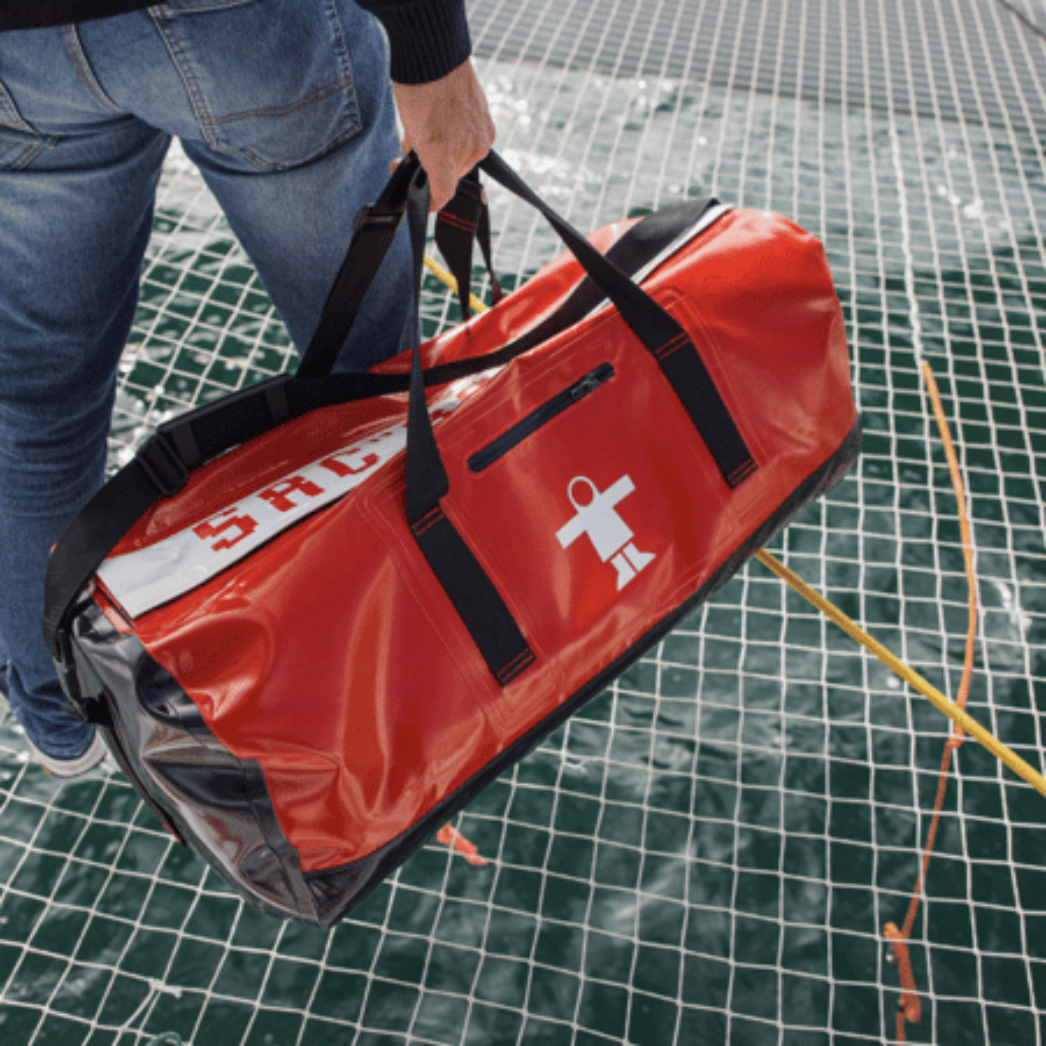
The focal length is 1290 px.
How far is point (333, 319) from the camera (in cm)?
105.0
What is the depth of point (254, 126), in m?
0.933
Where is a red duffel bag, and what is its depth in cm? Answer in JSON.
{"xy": [442, 533], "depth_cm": 97.7}
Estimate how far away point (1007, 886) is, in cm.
130.0
